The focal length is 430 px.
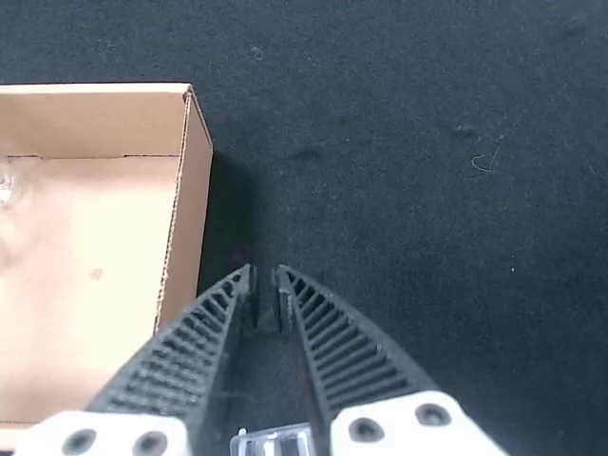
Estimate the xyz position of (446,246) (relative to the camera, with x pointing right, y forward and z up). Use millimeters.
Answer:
(73, 213, -11)

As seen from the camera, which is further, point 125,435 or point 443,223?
point 443,223

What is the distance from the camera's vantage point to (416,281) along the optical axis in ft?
0.676

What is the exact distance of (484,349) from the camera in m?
0.191

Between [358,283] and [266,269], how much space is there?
0.045m

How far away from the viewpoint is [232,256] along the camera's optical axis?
0.710 ft

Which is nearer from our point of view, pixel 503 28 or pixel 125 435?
pixel 125 435

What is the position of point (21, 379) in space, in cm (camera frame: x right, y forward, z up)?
(-12.6, 19.7, -7.1)

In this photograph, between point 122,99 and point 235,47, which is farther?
point 235,47

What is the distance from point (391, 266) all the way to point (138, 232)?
130 millimetres

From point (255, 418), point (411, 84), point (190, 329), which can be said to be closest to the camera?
point (190, 329)

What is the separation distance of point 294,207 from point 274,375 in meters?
0.084

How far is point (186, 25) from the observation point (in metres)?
0.290

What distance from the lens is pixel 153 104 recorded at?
0.206 m

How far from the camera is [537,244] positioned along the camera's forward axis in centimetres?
21.1

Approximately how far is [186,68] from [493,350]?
234mm

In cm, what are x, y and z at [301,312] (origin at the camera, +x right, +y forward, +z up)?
(0.1, 11.3, -2.3)

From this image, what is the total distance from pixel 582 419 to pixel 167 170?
0.228 m

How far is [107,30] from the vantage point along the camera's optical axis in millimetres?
292

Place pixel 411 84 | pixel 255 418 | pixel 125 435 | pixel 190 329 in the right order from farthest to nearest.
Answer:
pixel 411 84 > pixel 255 418 > pixel 190 329 > pixel 125 435

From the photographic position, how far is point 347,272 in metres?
0.210

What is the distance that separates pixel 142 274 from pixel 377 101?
162 millimetres

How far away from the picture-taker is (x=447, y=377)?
18.7 cm
